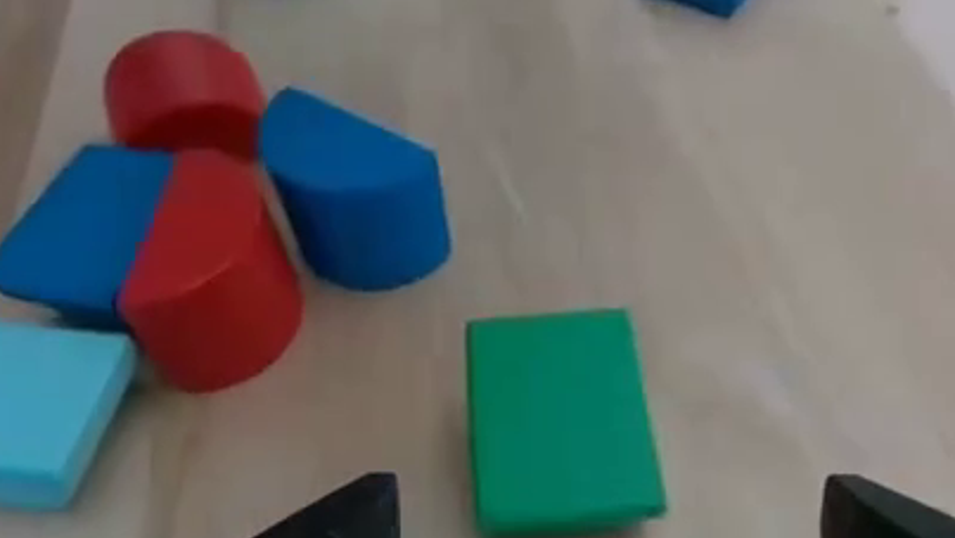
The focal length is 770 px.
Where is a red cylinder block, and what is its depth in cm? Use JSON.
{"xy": [212, 271], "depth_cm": 13.4}
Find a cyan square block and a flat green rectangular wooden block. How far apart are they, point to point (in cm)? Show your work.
Cyan square block: at (5, 413), depth ≈ 13.1 cm
Flat green rectangular wooden block: at (562, 420), depth ≈ 12.5 cm
Difference in the image plane ≈ 9.5 cm
Depth difference = 13.1 − 12.5 = 0.6 cm
Straight-line distance = √(difference in the image plane² + depth difference²) = √(9.5² + 0.6²) = 9.5 cm
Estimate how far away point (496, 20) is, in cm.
22.0
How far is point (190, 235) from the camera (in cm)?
13.7
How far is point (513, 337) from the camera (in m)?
0.134
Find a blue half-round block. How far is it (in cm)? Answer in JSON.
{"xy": [356, 188], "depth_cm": 14.2}
